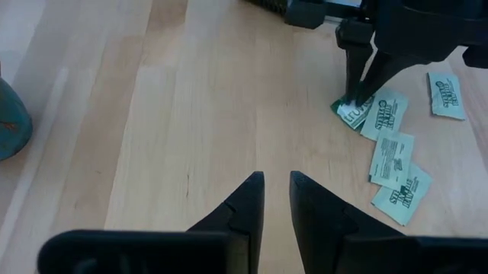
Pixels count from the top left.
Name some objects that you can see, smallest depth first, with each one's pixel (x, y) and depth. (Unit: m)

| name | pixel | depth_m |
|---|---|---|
| light green tea packet | [400, 205] | 0.236 |
| light green tea packet | [391, 160] | 0.252 |
| light green tea packet | [388, 108] | 0.275 |
| light green tea packet | [446, 97] | 0.280 |

